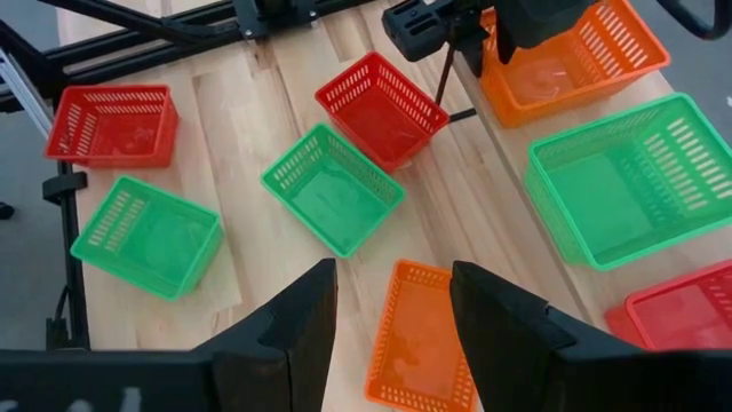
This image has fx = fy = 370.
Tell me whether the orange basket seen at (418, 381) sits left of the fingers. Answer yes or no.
No
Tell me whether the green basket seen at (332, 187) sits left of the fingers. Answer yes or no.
Yes
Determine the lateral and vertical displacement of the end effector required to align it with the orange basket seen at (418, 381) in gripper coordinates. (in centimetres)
To line the gripper up with the orange basket seen at (418, 381) in its own frame, it should move 5.5 centimetres right and 28.6 centimetres down.
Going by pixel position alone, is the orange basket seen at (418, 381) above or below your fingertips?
In the image, the orange basket seen at (418, 381) is below the fingertips.
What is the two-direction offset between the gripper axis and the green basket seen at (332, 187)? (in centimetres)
To center the green basket seen at (332, 187) on the tool axis, the gripper moves 5.3 centimetres left and 9.8 centimetres down.
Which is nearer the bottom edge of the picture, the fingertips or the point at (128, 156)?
The fingertips are closer to the bottom edge than the point at (128, 156).
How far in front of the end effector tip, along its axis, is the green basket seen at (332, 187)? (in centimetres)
The approach depth from the fingertips to the green basket seen at (332, 187) is about 40.1 centimetres.
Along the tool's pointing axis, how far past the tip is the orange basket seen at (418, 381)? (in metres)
Along the gripper's pointing direction, the orange basket seen at (418, 381) lies ahead of the fingertips by 0.238 metres.
